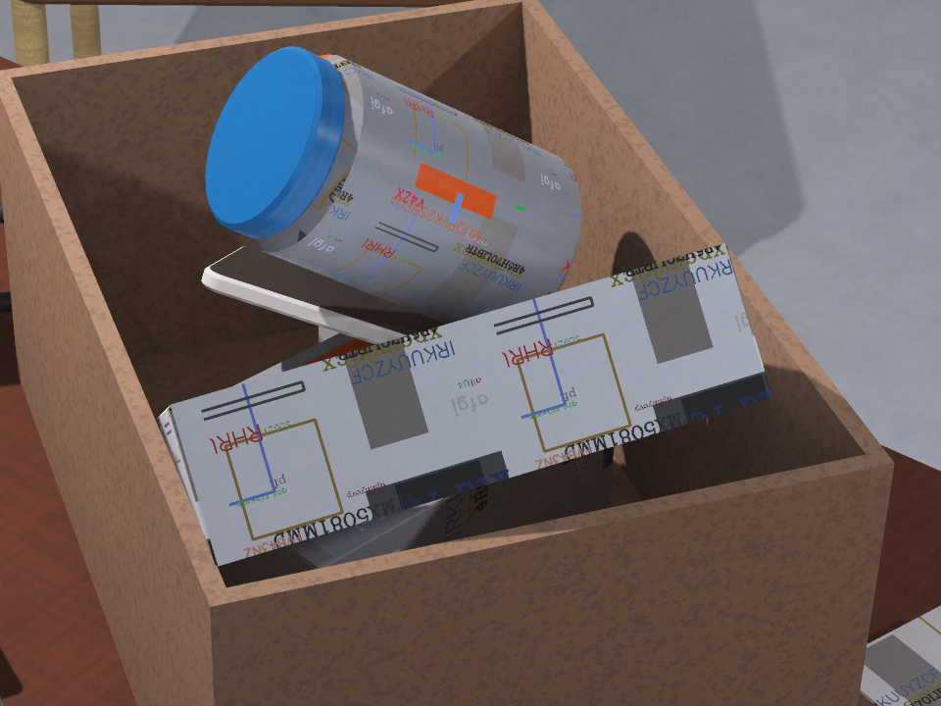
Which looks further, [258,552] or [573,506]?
[573,506]

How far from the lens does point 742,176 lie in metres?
2.748

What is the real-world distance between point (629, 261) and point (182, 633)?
0.312 meters

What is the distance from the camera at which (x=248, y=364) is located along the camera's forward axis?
1299mm

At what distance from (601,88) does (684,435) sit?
16.3cm

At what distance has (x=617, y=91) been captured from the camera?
2881 millimetres

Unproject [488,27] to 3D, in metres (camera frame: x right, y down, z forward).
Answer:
(0.009, -0.154, 1.259)

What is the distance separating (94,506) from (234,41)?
0.235 metres

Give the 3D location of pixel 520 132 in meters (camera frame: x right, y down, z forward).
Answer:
(0.025, -0.107, 1.293)

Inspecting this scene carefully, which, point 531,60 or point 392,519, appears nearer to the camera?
point 392,519

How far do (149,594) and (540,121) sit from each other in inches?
13.82

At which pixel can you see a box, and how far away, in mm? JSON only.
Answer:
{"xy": [465, 404], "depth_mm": 938}

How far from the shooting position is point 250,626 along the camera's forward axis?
914mm

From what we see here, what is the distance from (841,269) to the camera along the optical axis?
8.570ft

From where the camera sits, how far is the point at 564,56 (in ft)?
3.989

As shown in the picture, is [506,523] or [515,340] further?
[506,523]

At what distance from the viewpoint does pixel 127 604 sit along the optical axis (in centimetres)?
108.2

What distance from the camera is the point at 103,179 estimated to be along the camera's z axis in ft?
4.050
